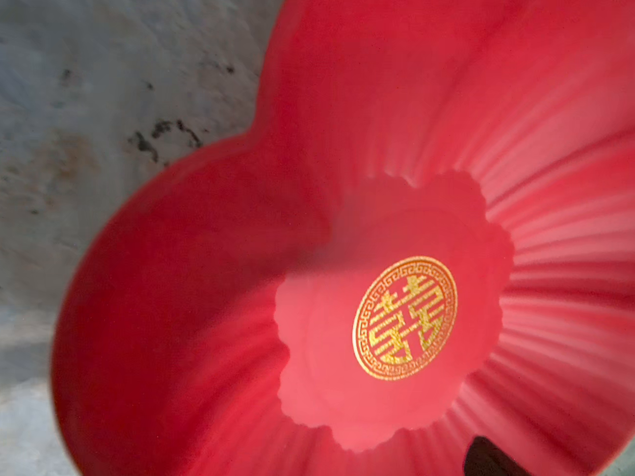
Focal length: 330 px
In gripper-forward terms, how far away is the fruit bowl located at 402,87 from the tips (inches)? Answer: 2.5in.
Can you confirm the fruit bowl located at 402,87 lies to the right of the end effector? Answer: yes
